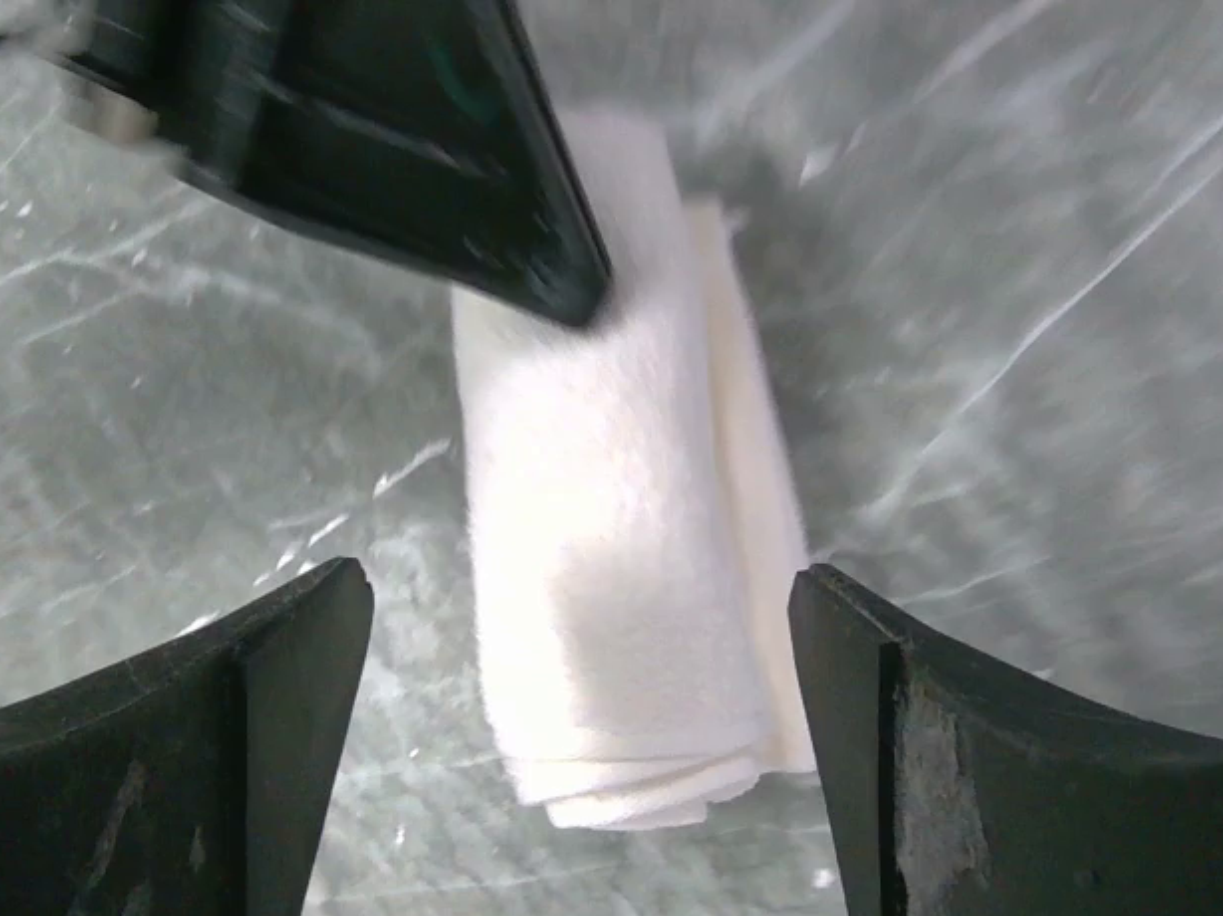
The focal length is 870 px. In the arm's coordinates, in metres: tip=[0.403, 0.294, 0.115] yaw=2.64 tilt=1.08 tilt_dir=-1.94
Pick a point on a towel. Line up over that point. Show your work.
Towel: pixel (640, 548)
Where the gripper would land: (625, 594)
Offset right in the picture ≈ 0.003 m
Offset up in the picture ≈ 0.010 m
Picture right, in the arm's axes = (cos(yaw), sin(yaw)) = (cos(2.64), sin(2.64)) = (-0.877, 0.481)
Picture up, in the arm's axes = (-sin(yaw), cos(yaw)) = (-0.481, -0.877)
Move = offset right × picture right + offset up × picture up = 0.003 × (-0.877, 0.481) + 0.010 × (-0.481, -0.877) = (-0.007, -0.007) m
Goal = tip + move = (0.403, 0.294) + (-0.007, -0.007) = (0.396, 0.287) m
Distance to move = √((-0.007)² + (-0.007)²) = 0.010 m
Lined up before moving (within 0.02 m)? 0.010 < 0.02, so yes
